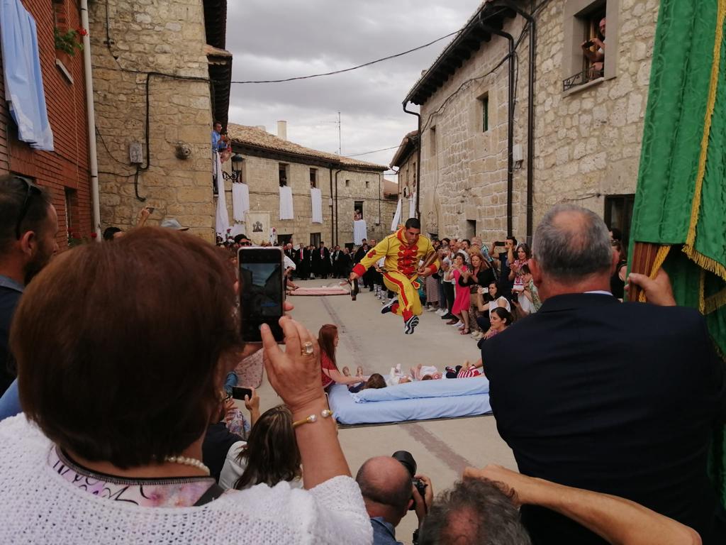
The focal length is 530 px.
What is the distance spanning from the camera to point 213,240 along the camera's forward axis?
11188 mm

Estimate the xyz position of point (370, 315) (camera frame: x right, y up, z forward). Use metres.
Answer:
(0.18, -1.02, 12.51)

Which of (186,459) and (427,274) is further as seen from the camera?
(427,274)

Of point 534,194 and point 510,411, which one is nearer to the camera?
point 510,411

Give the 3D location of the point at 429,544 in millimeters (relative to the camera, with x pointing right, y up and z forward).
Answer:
(200, -813, 1580)

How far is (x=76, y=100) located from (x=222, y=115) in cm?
959

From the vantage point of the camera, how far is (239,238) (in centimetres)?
1274

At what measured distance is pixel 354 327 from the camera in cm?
1102

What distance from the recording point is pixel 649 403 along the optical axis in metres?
1.41

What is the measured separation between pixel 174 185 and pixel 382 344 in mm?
5113

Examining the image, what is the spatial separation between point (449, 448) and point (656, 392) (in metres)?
3.63

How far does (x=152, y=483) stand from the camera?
0.80 metres

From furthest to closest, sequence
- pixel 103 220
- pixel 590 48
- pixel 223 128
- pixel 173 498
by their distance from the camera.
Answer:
1. pixel 223 128
2. pixel 103 220
3. pixel 590 48
4. pixel 173 498

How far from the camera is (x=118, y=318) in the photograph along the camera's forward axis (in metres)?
0.76

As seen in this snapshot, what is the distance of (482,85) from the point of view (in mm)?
12609

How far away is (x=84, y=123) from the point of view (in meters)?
9.11

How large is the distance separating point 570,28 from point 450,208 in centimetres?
741

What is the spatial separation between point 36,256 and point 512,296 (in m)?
7.59

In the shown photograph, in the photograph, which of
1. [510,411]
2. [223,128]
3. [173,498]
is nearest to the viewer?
[173,498]

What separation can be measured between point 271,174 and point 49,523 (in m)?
29.3

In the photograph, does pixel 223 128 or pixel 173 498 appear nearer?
pixel 173 498

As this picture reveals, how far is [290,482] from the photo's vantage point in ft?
8.01

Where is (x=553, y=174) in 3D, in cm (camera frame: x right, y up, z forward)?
(337, 173, 935)
